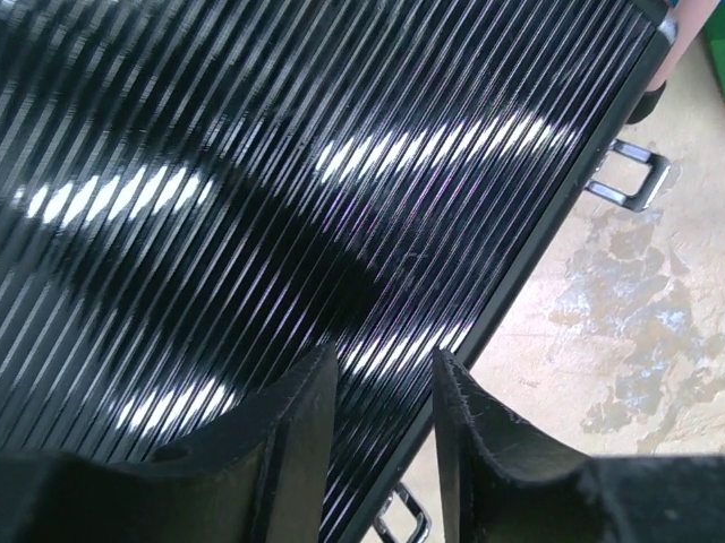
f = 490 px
Let me know the depth of the surface at column 26, row 257. -> 0.156 m.
Distance of the surface at column 300, row 37 relative to the surface at column 248, row 332? -> 0.098 m.
which of the surface at column 414, row 468 and the surface at column 248, row 332 does the camera see from farther away -> The surface at column 414, row 468.
I need to know if the surface at column 472, row 522 is closer than 0.05 m to the camera. Return a boolean. -> False
Which is closer to where the photo was taken from, the surface at column 300, row 37 or the surface at column 685, row 37? -> The surface at column 300, row 37.
What depth would a depth sensor at the camera report for the surface at column 171, row 76? -> 0.151 m.
What's the length of the vector from the surface at column 472, row 522 to the surface at column 414, row 468? -> 0.228 m.
